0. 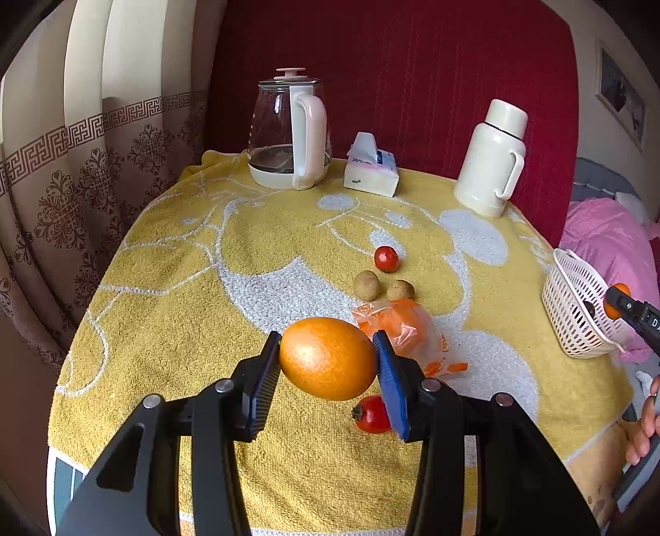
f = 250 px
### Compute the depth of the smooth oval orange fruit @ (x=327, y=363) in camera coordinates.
That's 9.5 centimeters.

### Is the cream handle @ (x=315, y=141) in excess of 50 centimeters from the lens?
no

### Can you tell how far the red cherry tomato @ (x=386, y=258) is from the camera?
About 27.1 centimeters from the camera.

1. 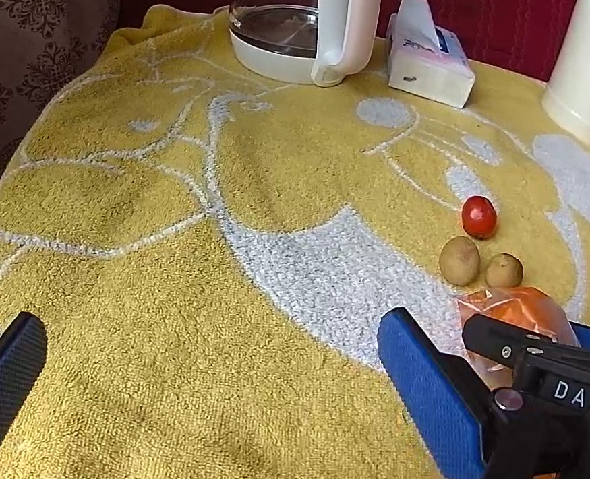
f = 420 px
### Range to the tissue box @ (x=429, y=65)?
Its depth is about 39.4 centimeters.

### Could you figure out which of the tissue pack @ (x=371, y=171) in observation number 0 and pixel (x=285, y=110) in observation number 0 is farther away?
It's the tissue pack @ (x=371, y=171) in observation number 0.

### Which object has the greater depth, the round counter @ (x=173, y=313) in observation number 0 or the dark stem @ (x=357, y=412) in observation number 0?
The round counter.

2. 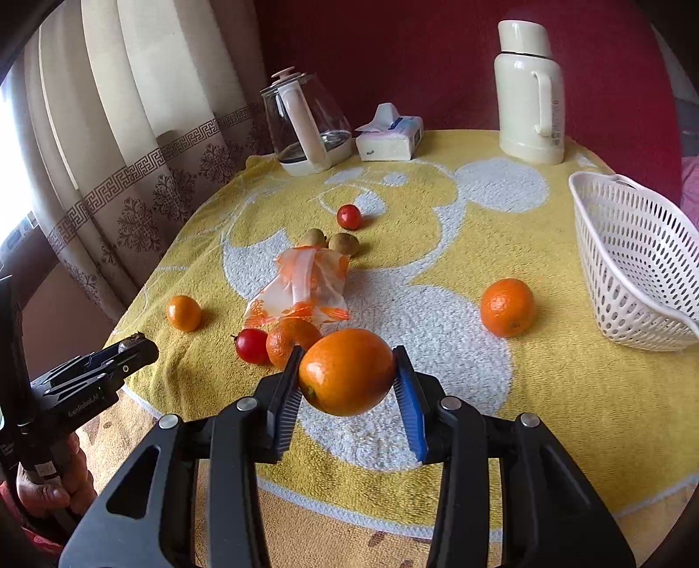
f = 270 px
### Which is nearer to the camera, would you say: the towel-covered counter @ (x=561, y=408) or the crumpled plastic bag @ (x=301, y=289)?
It looks like the towel-covered counter is nearer.

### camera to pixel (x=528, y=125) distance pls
It's roughly 28.5 centimeters from the lens.

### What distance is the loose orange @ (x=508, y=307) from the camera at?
Somewhere near 14.3 centimeters.

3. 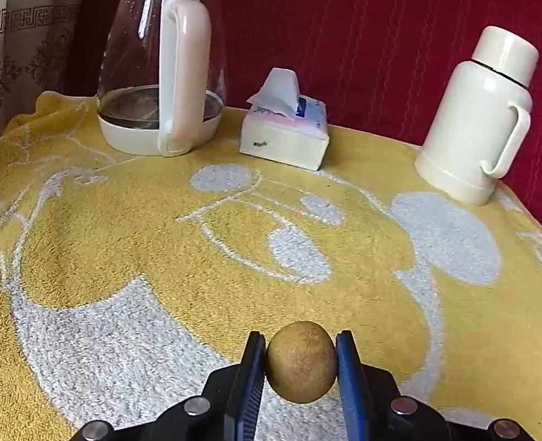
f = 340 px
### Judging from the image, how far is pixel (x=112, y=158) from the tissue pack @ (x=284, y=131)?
Approximately 18.2 centimeters.

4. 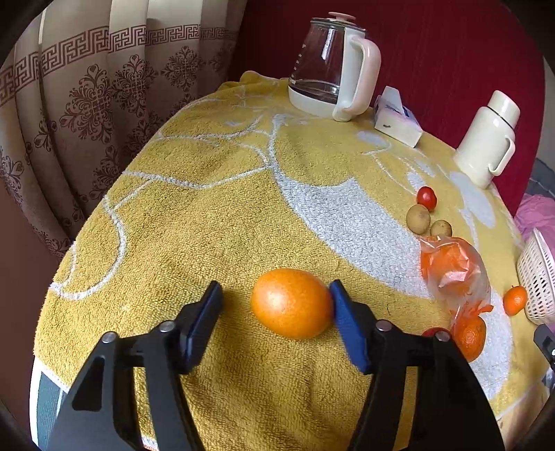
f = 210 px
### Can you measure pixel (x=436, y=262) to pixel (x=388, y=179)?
Around 13.5 centimeters.

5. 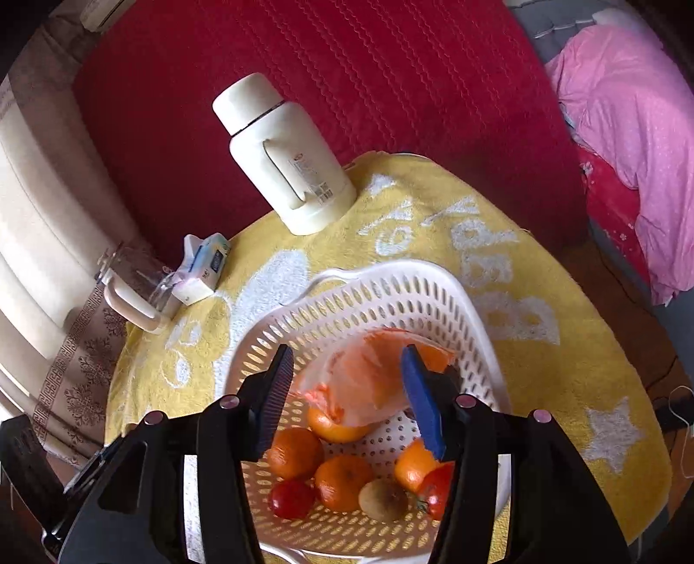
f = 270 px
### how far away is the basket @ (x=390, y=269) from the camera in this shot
Looks like 16.3 centimeters.

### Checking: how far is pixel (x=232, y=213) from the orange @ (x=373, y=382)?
That's roughly 96.9 centimeters.

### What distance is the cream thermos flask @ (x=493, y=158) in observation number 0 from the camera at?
About 37.4 centimeters.

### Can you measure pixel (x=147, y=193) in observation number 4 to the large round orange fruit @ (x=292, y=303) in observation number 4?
The distance is about 15.2 centimeters.

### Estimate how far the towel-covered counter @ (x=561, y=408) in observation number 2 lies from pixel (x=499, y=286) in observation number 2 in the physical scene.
9.1 centimeters or so.

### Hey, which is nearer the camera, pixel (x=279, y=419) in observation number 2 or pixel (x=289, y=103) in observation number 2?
Looks like pixel (x=279, y=419) in observation number 2.

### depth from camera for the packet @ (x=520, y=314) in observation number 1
Around 18.7 centimeters.

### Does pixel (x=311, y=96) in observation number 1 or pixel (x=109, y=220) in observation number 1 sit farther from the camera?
Pixel (x=311, y=96) in observation number 1, by depth.

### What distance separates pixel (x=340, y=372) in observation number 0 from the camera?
9.4 centimeters from the camera.

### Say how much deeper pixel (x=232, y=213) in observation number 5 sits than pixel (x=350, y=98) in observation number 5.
Around 24.1 centimeters, I think.

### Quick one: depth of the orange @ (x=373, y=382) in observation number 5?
About 12.1 centimeters from the camera.

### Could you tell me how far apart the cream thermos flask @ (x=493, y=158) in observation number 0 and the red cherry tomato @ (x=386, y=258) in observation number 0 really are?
I get 34.1 centimeters.

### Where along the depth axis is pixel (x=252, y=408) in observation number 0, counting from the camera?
About 6.7 centimeters from the camera.

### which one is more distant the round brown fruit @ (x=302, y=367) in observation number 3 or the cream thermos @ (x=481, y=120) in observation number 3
The cream thermos.

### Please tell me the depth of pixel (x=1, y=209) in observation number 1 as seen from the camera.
21.5 centimeters, roughly.

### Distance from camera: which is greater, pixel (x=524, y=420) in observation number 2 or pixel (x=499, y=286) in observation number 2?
My answer is pixel (x=499, y=286) in observation number 2.

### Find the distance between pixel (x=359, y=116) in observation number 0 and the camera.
80.6 centimeters from the camera.

